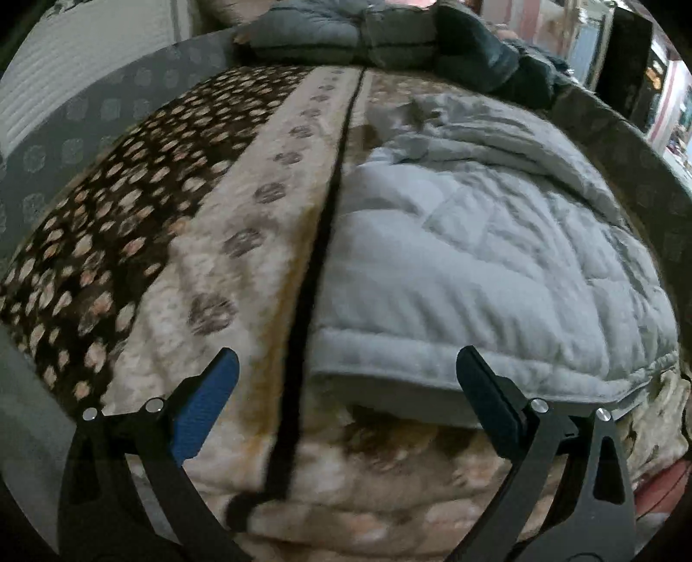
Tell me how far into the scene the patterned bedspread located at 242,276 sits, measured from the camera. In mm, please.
242 mm
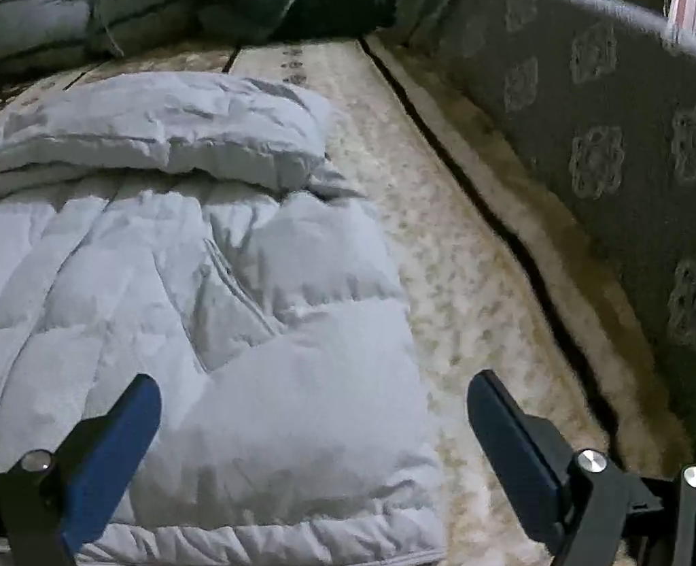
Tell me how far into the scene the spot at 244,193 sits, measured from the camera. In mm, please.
361 mm
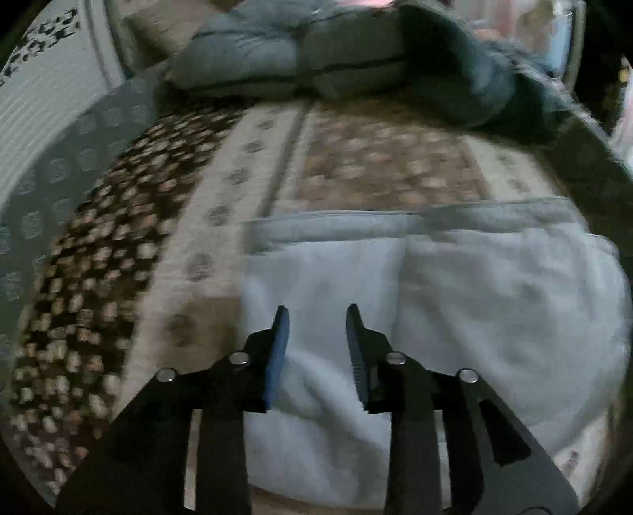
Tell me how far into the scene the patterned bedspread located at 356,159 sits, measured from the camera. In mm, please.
461 mm
